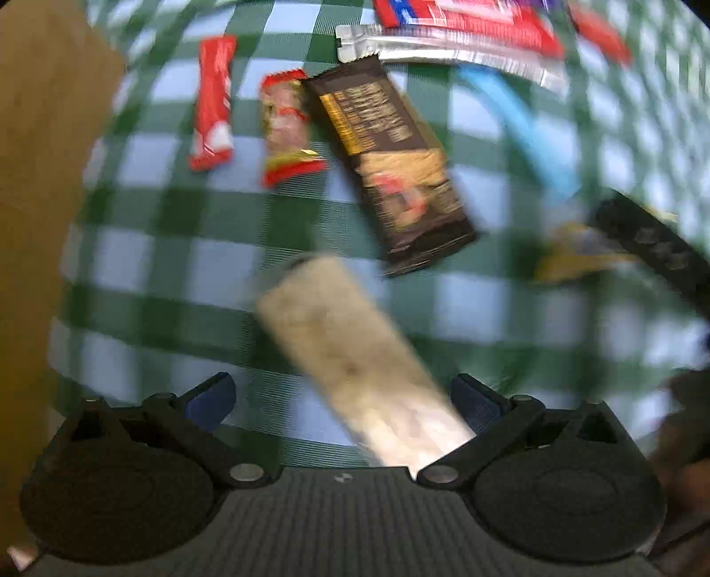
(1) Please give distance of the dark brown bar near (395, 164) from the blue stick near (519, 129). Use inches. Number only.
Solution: 4
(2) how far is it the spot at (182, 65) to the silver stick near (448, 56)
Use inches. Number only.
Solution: 7
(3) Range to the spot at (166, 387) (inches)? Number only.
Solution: 6
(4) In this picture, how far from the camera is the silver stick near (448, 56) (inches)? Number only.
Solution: 6
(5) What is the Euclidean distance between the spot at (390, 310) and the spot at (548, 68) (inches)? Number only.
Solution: 9
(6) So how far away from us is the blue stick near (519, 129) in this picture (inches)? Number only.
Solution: 7
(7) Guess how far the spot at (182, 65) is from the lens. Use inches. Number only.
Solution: 6
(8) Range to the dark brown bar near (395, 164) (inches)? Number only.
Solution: 6
